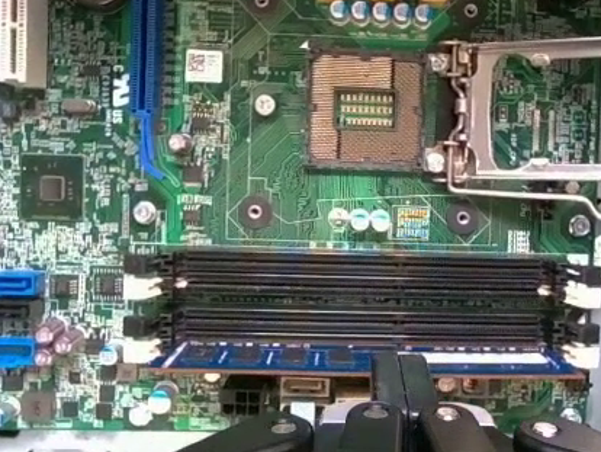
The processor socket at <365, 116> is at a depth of 20.1 centimetres.
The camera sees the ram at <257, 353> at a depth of 19.5 centimetres.
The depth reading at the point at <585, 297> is 18.6 centimetres.
